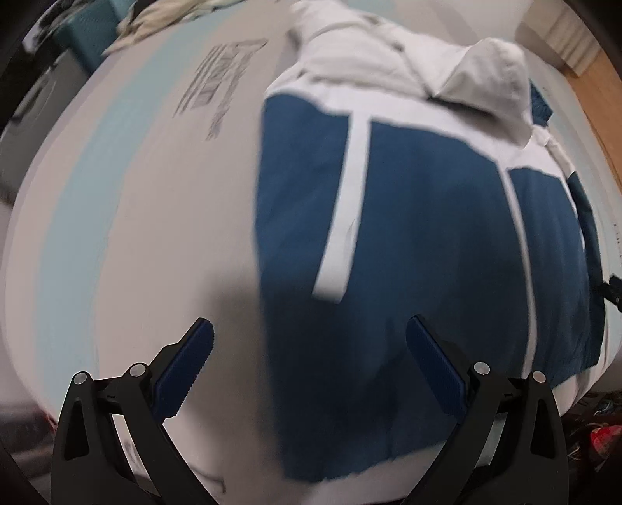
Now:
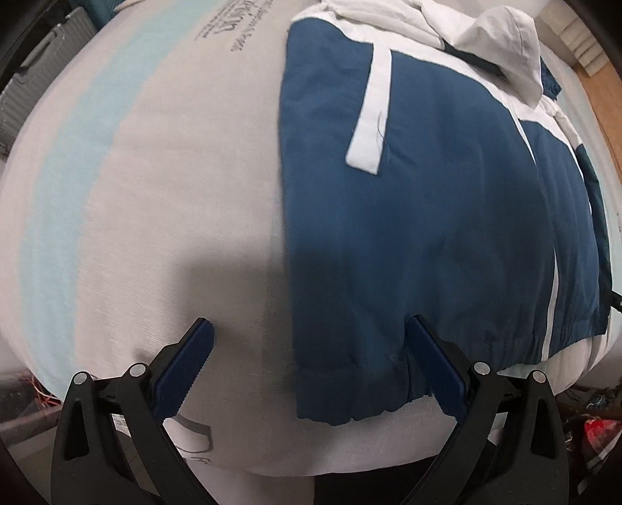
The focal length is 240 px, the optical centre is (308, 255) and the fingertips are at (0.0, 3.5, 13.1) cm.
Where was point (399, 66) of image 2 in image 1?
[377, 141]
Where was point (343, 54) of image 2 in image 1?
[318, 139]
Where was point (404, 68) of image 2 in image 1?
[382, 143]
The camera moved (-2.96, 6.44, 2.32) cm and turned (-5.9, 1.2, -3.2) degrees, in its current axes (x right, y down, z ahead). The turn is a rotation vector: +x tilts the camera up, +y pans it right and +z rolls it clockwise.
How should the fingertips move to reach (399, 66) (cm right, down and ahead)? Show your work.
Same point in image 1: (377, 141)
Lens distortion: too large to triangulate
Depth ≈ 15.0 cm
Right of the camera ≈ 8.0 cm
Down from the camera ≈ -16.7 cm
From the fingertips = (right, down, depth) − fingertips = (8.0, -16.7, 15.0) − (0.0, 3.5, 13.1) = (8.0, -20.2, 1.9) cm
Between the fingers? no
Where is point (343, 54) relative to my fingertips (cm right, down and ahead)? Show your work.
Same point in image 1: (318, 139)
Lens distortion: too large to triangulate
Depth ≈ 14.5 cm
Right of the camera ≈ 2.9 cm
Down from the camera ≈ -16.7 cm
From the fingertips = (right, down, depth) − fingertips = (2.9, -16.7, 14.5) − (0.0, 3.5, 13.1) = (2.9, -20.2, 1.4) cm
Between the fingers? no
